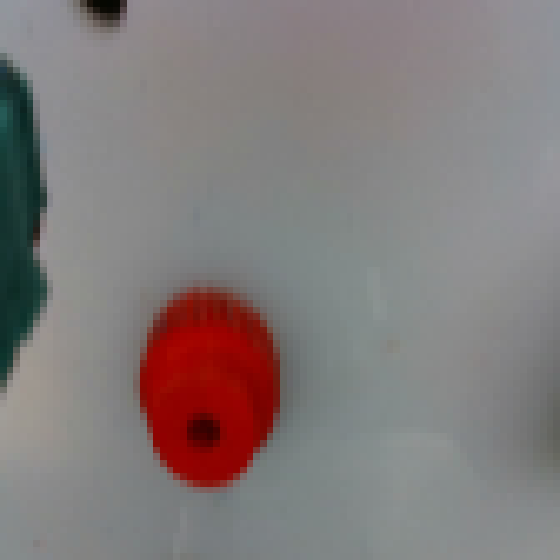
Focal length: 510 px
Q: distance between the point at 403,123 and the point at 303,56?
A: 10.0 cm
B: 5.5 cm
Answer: B: 5.5 cm
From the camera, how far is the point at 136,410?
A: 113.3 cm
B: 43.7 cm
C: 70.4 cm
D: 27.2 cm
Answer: D: 27.2 cm
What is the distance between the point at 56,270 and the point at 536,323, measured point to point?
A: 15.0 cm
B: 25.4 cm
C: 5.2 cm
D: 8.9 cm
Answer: B: 25.4 cm
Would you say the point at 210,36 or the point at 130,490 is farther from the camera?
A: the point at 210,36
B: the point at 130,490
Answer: B: the point at 130,490
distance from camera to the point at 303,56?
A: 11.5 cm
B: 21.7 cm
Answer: B: 21.7 cm
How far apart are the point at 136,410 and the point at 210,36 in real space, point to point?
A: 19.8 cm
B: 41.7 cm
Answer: A: 19.8 cm
